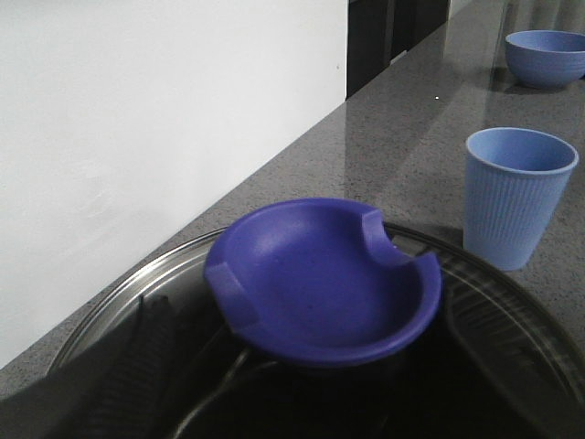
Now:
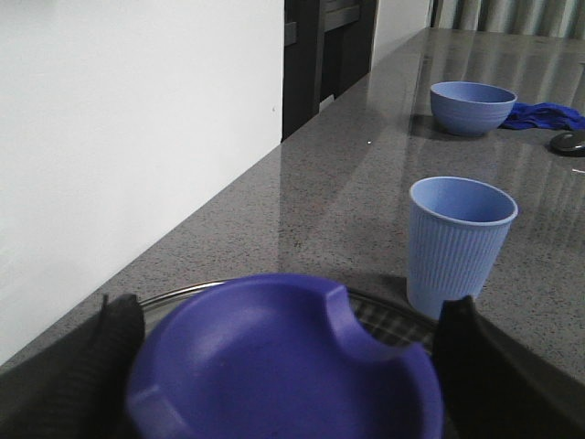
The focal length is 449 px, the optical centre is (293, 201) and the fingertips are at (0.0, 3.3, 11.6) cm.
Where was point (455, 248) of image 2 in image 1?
[509, 197]
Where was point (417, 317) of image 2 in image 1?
[454, 250]
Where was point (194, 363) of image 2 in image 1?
[255, 257]
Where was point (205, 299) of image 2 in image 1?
[265, 213]
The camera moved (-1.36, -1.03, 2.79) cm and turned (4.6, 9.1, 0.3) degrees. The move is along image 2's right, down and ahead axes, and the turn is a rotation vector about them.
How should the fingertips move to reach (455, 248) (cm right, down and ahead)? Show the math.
In image 1: (509, 197)
Lens distortion: small
With the camera's turn undone = (509, 197) rotated by (-4.6, -9.1, -0.3) degrees = (427, 231)
Parallax in x = 427 − 455 = -28 px
Pixels from centre = 427 − 293 = 134 px
Depth = (focal length × move right − pixels from centre × move ahead) ÷ parallax = (449 × (-1.36) − 134 × 2.79) ÷ (-28) = (-610.64 − 373.86) ÷ (-28) = -984.5 ÷ (-28) = 35.2 cm
Right of the camera = (x − centre x) × depth ÷ focal length = (455 − 293) × 35.2 ÷ 449 = 12.7 cm
Down from the camera = (y − centre y) × depth ÷ focal length = (248 − 201) × 35.2 ÷ 449 = 3.7 cm
From the fingertips = (right, down, depth) − fingertips = (12.7, 3.7, 35.2) − (0.0, 3.3, 11.6) = (12.7, 0.4, 23.6) cm
Would the fingertips close on that exact spot? no
